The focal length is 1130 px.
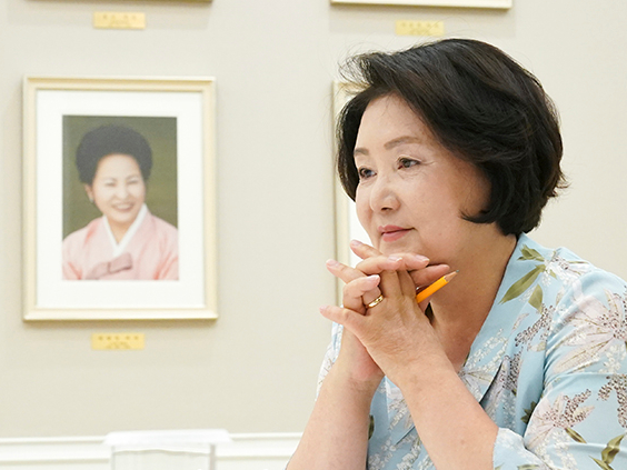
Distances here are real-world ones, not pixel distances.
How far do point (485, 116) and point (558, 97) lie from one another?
2173 mm

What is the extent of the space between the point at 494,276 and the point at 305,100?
1.94m

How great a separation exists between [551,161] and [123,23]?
2.03 metres

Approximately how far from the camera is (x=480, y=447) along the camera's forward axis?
5.36 feet

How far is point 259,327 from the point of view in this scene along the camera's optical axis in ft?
12.0

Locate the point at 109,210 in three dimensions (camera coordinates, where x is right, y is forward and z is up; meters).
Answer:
(-0.65, 3.56, 0.08)

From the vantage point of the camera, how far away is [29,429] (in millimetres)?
3494

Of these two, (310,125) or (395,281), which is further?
(310,125)

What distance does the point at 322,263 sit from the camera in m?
3.68

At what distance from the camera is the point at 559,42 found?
3.95 m

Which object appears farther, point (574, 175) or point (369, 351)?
point (574, 175)

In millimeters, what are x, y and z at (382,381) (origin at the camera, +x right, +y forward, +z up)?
(113, 1893, -240)

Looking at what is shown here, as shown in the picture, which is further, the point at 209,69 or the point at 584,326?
the point at 209,69

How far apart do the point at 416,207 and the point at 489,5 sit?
6.96 feet

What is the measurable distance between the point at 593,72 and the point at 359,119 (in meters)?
2.07

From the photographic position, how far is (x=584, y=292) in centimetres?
177

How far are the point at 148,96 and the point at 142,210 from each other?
37 centimetres

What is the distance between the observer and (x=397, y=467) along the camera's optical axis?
1836 millimetres

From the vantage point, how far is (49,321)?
11.5ft

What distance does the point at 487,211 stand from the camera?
75.2 inches

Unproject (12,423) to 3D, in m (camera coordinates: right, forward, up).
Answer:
(-0.93, 3.48, -0.58)
